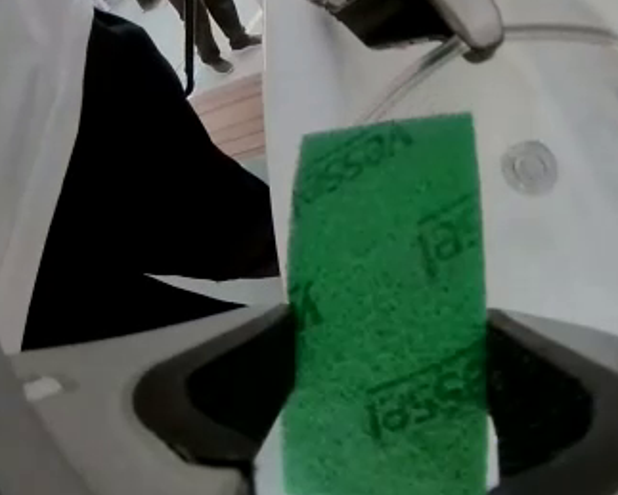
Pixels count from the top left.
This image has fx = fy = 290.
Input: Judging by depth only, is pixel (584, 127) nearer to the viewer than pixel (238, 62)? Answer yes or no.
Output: yes
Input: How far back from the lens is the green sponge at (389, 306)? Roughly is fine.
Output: The green sponge at (389, 306) sits about 11 cm away.
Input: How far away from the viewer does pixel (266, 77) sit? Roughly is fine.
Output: It's about 20 cm away.
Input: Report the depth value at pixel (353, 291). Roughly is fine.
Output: The depth is 11 cm.
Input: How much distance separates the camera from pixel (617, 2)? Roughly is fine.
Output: About 9 cm from the camera.
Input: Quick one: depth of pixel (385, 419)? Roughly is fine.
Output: Around 11 cm.
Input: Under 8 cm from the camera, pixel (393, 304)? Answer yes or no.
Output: no
